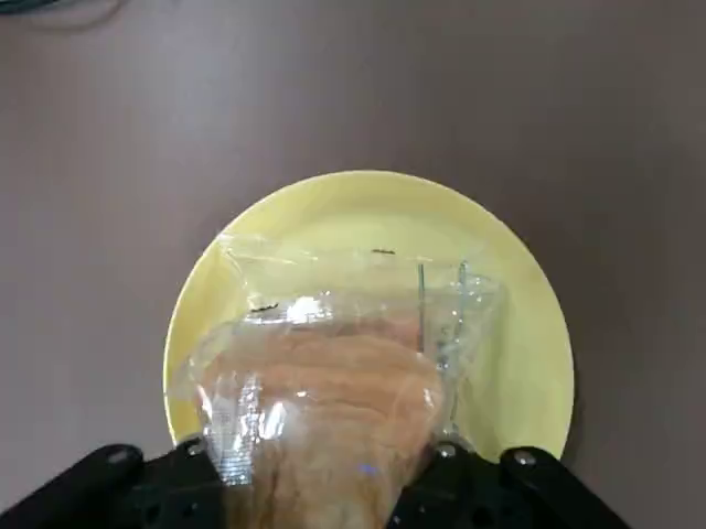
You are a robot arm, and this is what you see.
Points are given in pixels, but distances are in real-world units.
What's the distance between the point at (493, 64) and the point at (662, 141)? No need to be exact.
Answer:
The segment joining the point at (493, 64) and the point at (662, 141) has a length of 4in.
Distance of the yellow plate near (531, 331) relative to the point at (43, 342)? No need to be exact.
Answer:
The vector from the point at (43, 342) to the yellow plate near (531, 331) has a length of 10in.
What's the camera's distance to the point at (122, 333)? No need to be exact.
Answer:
The camera depth at the point at (122, 333) is 9in.
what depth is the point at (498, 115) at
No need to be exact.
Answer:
Along the camera's viewing axis, the point at (498, 115) is 9in out.
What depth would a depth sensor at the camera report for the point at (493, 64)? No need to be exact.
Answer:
The depth of the point at (493, 64) is 9in.
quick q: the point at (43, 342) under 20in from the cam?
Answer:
Yes
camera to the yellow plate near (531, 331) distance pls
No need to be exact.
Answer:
The yellow plate near (531, 331) lies at roughly 8in from the camera.
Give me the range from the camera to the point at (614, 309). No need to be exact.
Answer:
The camera depth at the point at (614, 309) is 8in.
